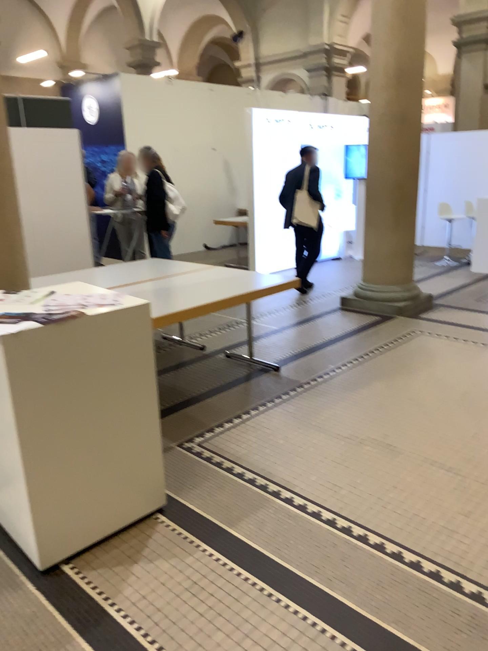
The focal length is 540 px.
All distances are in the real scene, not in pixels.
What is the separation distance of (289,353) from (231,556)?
8.03ft

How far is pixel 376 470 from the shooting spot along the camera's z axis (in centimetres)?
274

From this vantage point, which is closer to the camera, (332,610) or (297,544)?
(332,610)

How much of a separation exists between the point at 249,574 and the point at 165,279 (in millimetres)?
2140

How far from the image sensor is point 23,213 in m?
4.16

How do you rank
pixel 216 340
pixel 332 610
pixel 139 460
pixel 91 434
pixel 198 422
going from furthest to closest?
1. pixel 216 340
2. pixel 198 422
3. pixel 139 460
4. pixel 91 434
5. pixel 332 610

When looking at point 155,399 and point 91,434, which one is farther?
point 155,399

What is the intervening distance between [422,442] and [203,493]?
1.26 metres

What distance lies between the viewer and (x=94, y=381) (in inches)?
83.5

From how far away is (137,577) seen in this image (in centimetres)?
209

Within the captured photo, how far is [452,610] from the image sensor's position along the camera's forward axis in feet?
6.16

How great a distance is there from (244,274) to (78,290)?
159cm

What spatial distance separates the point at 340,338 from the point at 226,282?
1.57 metres

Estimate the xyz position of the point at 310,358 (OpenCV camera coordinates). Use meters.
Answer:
(0.53, 0.28, 4.37)

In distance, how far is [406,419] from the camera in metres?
3.28

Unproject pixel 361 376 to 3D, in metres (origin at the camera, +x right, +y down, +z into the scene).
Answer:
(0.86, 0.39, 3.99)

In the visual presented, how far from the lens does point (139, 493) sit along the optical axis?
239cm

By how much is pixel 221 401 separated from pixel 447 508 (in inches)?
65.3

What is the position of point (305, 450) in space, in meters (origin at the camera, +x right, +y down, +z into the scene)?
(0.33, 0.70, 2.97)

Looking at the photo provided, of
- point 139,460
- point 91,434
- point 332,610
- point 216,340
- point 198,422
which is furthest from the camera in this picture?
point 216,340

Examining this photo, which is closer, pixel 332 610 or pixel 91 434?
pixel 332 610

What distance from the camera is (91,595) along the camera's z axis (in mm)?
2008

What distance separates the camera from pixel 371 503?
2484mm
